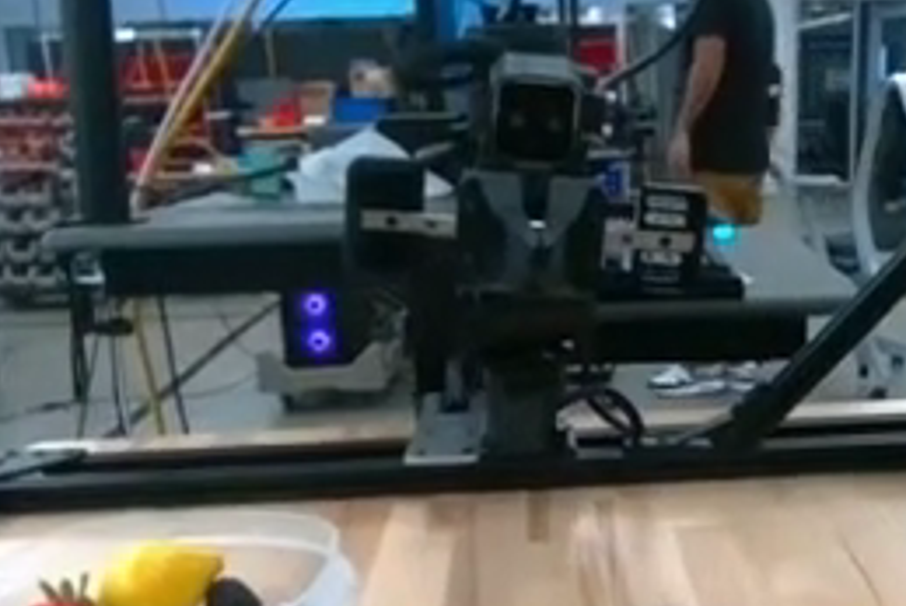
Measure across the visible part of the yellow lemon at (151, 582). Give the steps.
Actual span ≈ 4.4 cm
Endpoints: (109, 567), (201, 601)
Span in the image = sqrt((201 - 109)^2 + (601 - 567)^2) = 98 px
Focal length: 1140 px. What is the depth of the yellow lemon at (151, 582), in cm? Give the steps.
Depth = focal length * actual span / span in the image = 1140 * 4.4 / 98 = 51.2 cm
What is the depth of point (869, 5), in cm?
437.1
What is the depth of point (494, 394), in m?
0.768
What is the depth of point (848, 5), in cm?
439.2
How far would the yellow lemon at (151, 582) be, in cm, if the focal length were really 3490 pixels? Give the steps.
Depth = focal length * actual span / span in the image = 3490 * 4.4 / 98 = 156.7 cm
